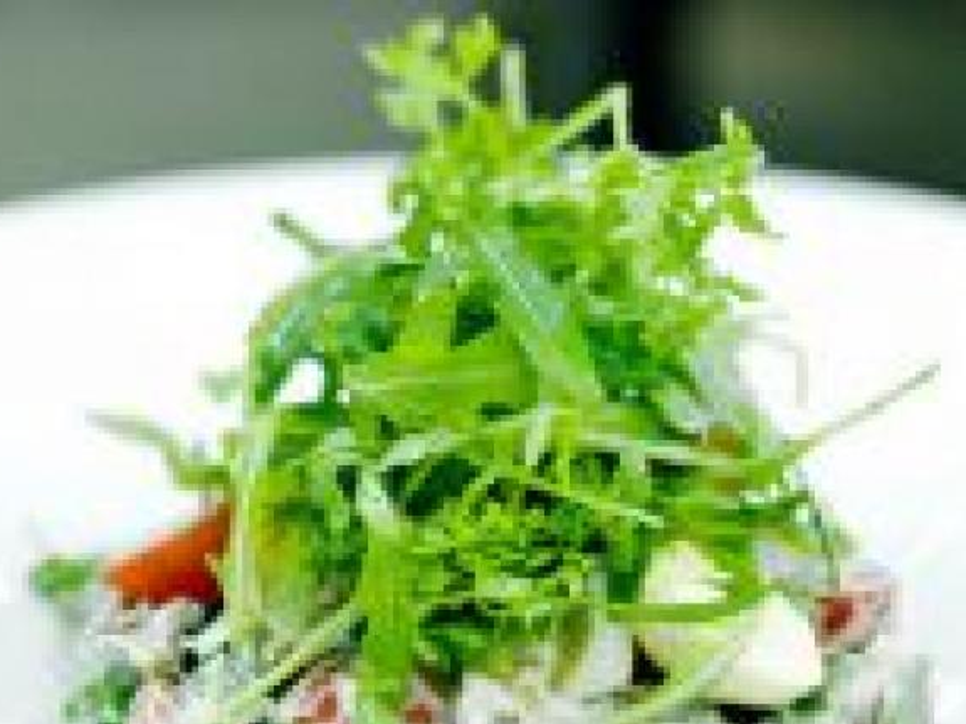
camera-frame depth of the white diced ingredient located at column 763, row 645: 56.4 centimetres
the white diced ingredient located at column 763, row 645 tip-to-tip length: 2.7 centimetres
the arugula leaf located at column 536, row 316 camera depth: 57.0 centimetres
